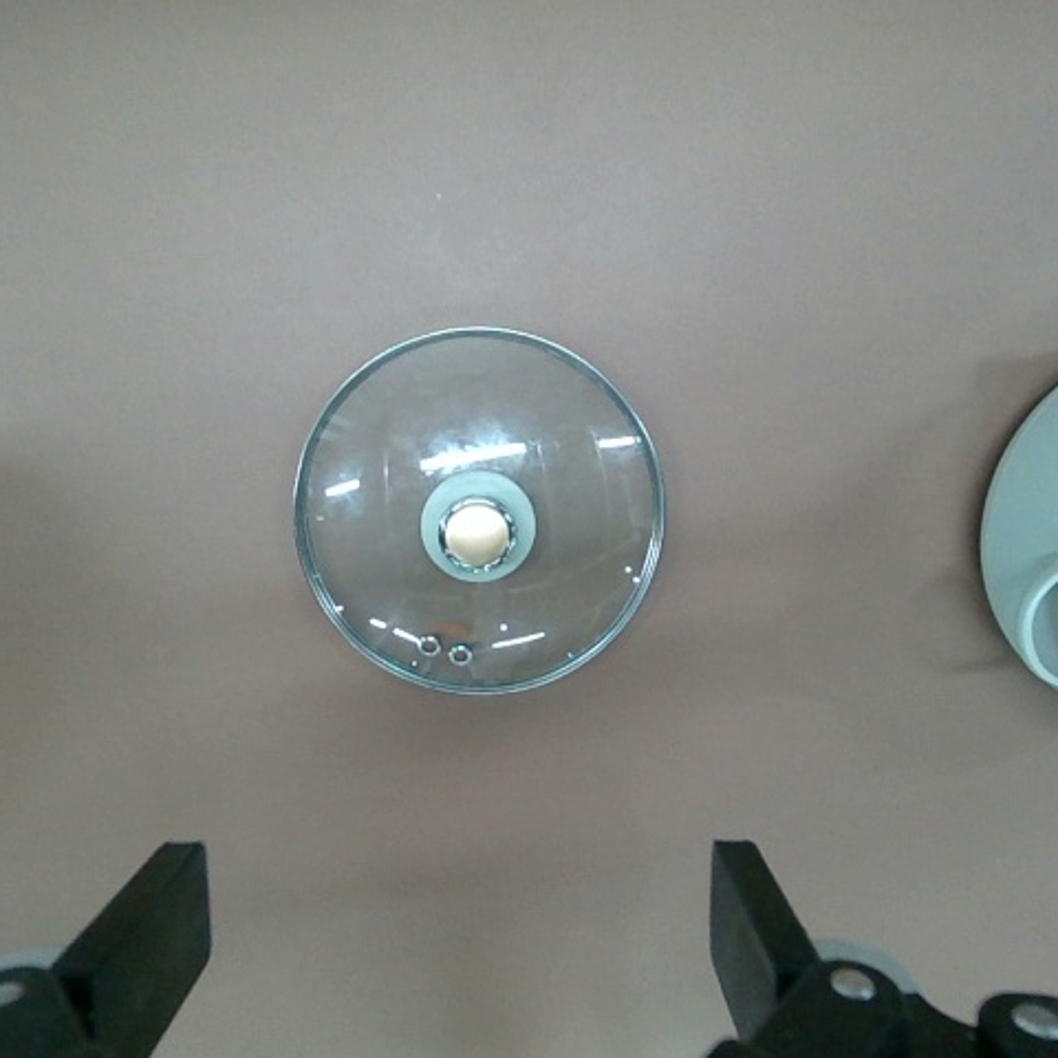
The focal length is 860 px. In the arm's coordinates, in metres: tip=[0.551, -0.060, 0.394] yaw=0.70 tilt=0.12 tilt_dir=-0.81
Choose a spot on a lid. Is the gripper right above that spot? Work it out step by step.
Lid: at (481, 501)
Where the gripper would land: (494, 519)
Gap right in the picture ≈ -0.007 m
Gap up in the picture ≈ 0.010 m
Picture right, in the arm's axes = (cos(yaw), sin(yaw)) = (cos(0.70), sin(0.70)) = (0.765, 0.644)
Picture up, in the arm's axes = (-sin(yaw), cos(yaw)) = (-0.644, 0.765)
Move = gap right · picture right + gap up · picture up = -0.007 · (0.765, 0.644) + 0.010 · (-0.644, 0.765) = (-0.012, 0.003) m
Target = tip + move = (0.551, -0.060) + (-0.012, 0.003) = (0.539, -0.057) m
Distance to move = √((-0.012)² + 0.003²) = 0.012 m
Lined up (within 0.02 m)? 0.012 < 0.02, so yes
